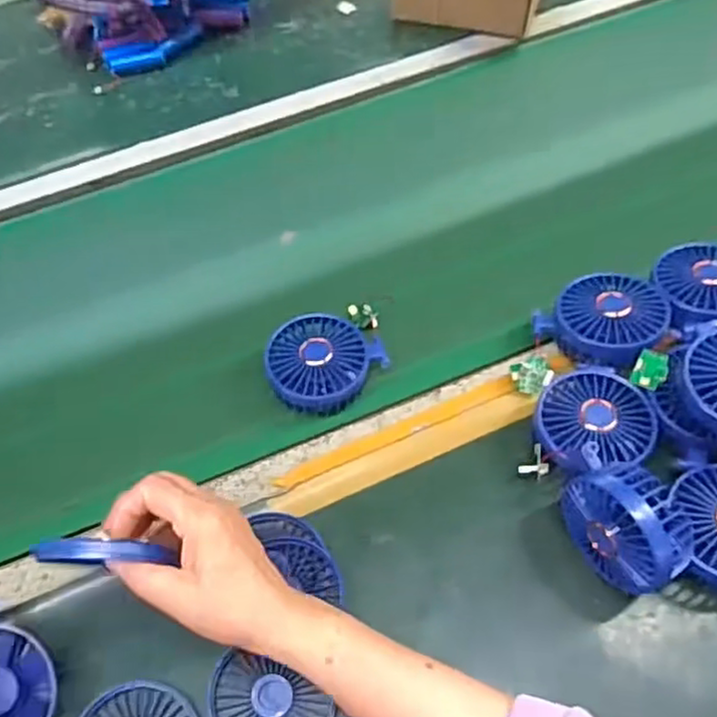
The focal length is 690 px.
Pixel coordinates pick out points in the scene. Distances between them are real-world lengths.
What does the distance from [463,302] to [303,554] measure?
34.3cm

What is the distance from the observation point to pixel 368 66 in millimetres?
893

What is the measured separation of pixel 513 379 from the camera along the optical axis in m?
0.600

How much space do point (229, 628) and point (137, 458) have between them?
1.042 feet

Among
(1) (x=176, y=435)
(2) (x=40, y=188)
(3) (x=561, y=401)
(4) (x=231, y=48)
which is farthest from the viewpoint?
(4) (x=231, y=48)

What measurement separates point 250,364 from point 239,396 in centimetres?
3.4

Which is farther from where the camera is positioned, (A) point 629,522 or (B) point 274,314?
(B) point 274,314

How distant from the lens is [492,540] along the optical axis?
52.6 centimetres

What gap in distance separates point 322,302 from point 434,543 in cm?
28.9

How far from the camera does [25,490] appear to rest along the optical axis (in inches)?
24.78

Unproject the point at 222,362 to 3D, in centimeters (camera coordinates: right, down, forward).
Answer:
(-13.9, 0.6, 69.7)

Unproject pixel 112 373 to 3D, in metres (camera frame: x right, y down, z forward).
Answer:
(-0.244, 0.017, 0.670)

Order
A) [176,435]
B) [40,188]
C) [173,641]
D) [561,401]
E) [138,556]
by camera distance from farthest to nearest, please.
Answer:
[40,188]
[176,435]
[561,401]
[173,641]
[138,556]

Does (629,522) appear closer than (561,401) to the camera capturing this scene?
Yes

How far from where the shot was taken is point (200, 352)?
695 millimetres

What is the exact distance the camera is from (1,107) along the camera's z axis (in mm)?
868

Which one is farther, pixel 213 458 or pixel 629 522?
pixel 213 458

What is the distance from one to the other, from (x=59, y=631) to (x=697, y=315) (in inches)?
22.25

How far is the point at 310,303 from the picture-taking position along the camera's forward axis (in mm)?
717

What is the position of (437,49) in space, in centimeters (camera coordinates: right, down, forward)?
(9.0, -35.9, 87.6)

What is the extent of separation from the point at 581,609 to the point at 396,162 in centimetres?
46.2

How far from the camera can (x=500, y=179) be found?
734mm

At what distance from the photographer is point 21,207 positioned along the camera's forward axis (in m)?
0.765
